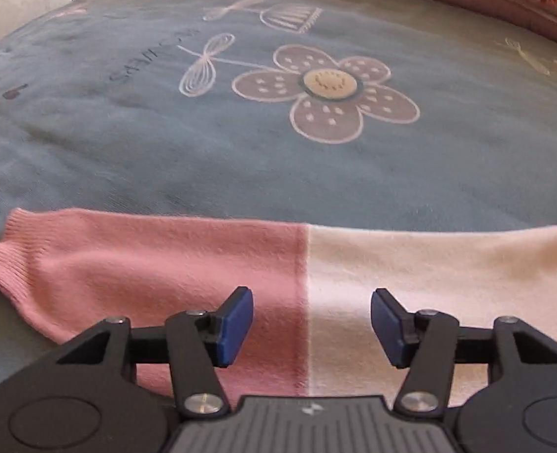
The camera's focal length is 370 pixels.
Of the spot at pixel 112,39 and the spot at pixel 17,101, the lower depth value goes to the spot at pixel 17,101.
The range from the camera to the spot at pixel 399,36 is forty-two centimetres.
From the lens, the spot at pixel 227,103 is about thirty-one centimetres away.
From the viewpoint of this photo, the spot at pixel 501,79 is thirty-six centimetres away.
